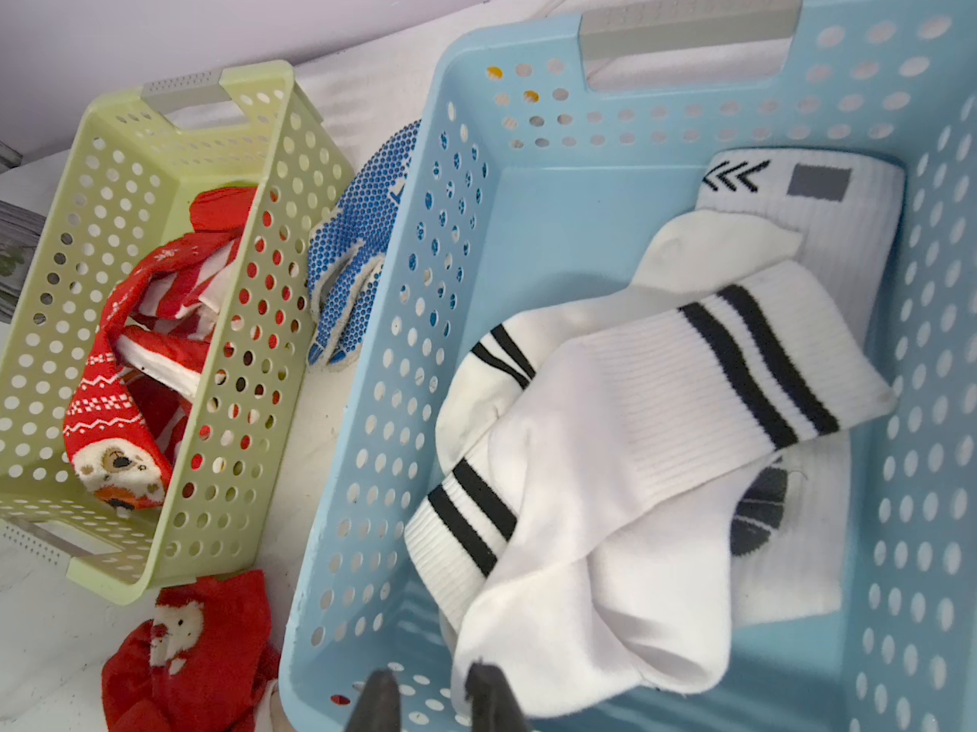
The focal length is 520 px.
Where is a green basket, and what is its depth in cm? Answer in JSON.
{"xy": [139, 171], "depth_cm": 42.2}
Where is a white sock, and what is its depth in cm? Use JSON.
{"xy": [665, 401], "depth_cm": 20.5}
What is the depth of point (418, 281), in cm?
25.1
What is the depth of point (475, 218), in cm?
29.2
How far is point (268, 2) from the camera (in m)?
0.406
